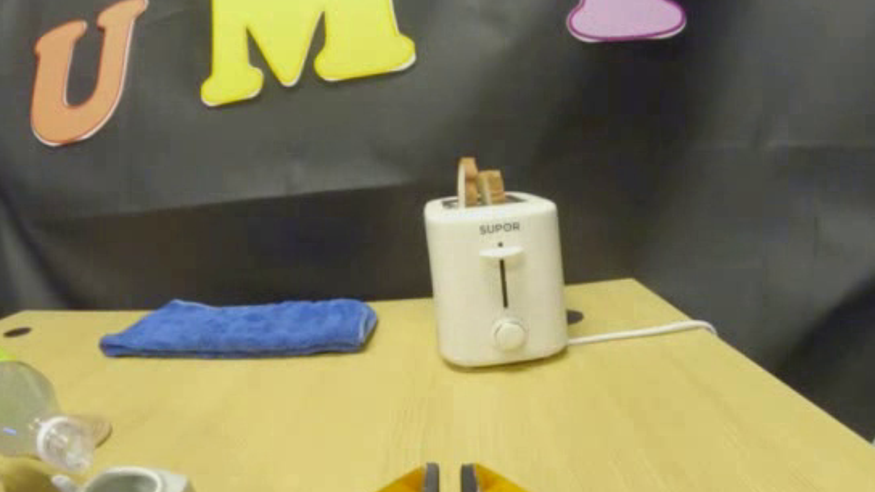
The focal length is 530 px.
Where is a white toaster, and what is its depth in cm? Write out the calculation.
Pixel: (492, 243)
Endpoints: (431, 284), (562, 273)
Apparent size = √((562 - 431)² + (284 - 273)²) = 131 px
Actual size ≈ 12.5 cm
Distance = focal length × actual size / apparent size = 530 × 12.5 / 131 = 50.6 cm
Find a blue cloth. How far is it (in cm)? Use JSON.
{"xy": [285, 328], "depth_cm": 62.9}
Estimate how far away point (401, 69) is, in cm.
70.3
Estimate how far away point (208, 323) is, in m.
0.664
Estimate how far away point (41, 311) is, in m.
0.913
